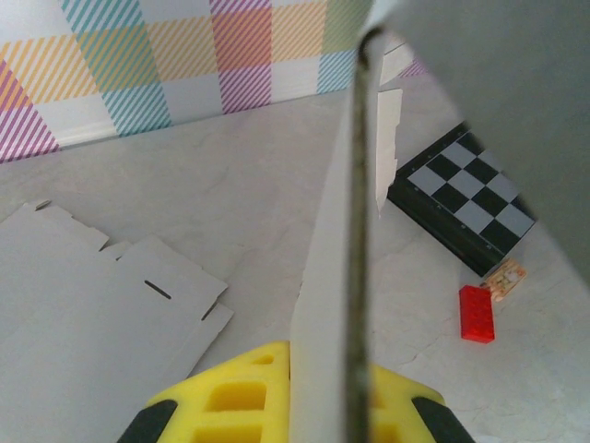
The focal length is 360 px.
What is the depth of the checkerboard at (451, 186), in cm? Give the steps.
Physical span ~ 18.0 cm
Edge pixels: (419, 154), (512, 246)
Span in pixels = sqrt((512 - 419)**2 + (246 - 154)**2) = 131 px
Depth = focal length * physical span / span in pixels = 360 * 18.0 / 131 = 49.5 cm
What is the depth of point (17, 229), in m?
0.471
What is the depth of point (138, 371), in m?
0.377
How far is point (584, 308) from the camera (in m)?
0.466
